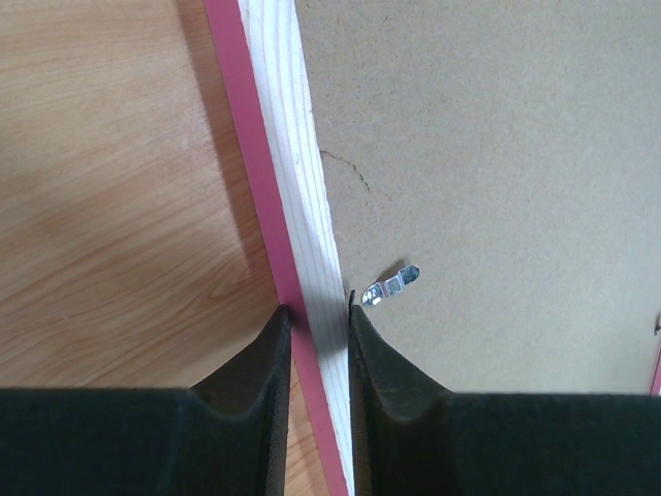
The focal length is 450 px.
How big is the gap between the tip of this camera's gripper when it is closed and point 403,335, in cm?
4.3

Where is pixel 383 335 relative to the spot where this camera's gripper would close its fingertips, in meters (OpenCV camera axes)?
(0.023, 0.013, 0.020)

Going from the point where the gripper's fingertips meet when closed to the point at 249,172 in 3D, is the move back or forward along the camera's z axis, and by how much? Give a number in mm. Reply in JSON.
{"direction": "back", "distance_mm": 25}

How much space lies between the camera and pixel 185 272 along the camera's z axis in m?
0.125

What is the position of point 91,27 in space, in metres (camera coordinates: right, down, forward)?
(-0.052, -0.048, 0.095)

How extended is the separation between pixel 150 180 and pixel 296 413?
0.328ft

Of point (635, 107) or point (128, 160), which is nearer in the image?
point (128, 160)

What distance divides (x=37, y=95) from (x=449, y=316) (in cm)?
16.0

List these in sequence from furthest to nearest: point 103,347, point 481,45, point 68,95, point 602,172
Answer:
point 602,172, point 481,45, point 103,347, point 68,95

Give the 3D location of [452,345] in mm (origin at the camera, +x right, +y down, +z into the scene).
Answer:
(54, 43, 197)

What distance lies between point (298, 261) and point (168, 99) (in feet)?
0.180

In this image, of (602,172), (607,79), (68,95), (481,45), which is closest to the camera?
(68,95)

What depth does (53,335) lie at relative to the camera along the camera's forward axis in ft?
0.362

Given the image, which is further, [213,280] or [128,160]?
[213,280]

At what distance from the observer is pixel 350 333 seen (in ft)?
0.398

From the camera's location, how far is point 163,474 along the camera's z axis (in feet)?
0.105

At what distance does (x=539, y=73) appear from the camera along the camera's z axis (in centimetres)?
17.6

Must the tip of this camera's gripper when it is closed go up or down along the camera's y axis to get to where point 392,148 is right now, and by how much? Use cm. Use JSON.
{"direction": "up", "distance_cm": 5.2}

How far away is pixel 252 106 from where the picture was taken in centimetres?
11.2

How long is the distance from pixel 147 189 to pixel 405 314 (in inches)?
4.10

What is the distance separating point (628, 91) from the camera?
22.0 centimetres

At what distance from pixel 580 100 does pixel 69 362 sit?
220 mm

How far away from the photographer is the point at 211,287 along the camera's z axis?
5.16 inches

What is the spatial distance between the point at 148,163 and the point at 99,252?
2.5 centimetres

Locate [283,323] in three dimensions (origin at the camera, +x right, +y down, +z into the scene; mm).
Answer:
(-12, 20, 117)

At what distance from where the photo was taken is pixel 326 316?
0.143m
